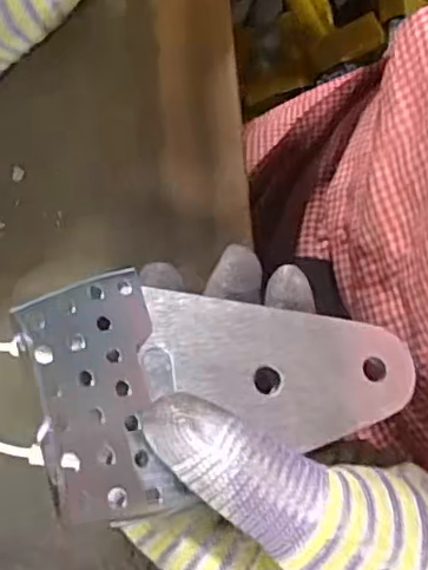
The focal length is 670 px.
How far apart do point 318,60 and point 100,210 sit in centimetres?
81.4

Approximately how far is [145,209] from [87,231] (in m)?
0.026

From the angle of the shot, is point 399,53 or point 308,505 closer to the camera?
point 308,505

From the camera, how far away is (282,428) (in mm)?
217

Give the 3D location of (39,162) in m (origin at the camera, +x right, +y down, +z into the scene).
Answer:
(-0.076, -0.053, 0.279)

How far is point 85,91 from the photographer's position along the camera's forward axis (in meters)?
0.280

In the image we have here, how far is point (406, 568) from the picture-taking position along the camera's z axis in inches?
7.43

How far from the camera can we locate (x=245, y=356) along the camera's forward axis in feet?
0.722

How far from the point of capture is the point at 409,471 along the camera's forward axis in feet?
0.781

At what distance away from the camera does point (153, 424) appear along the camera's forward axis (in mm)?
195

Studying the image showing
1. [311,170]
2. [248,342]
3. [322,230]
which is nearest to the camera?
[248,342]

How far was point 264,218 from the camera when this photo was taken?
16.38 inches

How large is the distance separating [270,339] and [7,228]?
0.124 m

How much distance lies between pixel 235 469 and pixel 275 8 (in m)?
1.065

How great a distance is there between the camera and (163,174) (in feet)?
0.923

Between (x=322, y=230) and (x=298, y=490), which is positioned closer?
(x=298, y=490)

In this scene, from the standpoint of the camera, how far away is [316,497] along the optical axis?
0.188 meters

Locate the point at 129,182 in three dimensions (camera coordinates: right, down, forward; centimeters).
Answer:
(-3.6, -4.4, 28.0)

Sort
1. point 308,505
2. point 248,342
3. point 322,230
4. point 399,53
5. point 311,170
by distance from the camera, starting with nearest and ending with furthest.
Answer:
point 308,505 < point 248,342 < point 399,53 < point 322,230 < point 311,170

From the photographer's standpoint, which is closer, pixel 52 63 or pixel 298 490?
pixel 298 490

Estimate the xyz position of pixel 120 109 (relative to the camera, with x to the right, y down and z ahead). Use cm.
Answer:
(-4.1, -7.7, 28.2)

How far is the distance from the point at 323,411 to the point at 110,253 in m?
0.107

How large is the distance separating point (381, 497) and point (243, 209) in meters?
0.128
